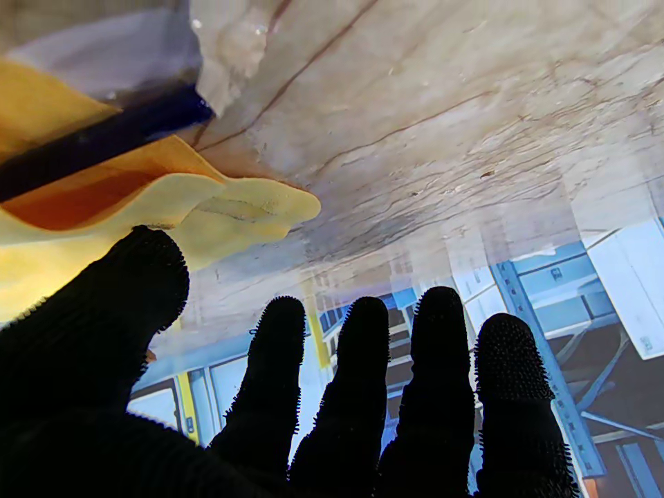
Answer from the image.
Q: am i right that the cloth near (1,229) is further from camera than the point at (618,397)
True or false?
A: false
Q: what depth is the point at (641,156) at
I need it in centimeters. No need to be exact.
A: 16 centimeters
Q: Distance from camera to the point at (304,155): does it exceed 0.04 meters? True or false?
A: true
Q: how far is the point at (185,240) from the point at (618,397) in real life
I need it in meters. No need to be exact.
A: 0.37 meters
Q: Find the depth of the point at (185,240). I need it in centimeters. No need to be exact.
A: 12 centimeters
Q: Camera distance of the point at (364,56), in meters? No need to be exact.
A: 0.07 meters
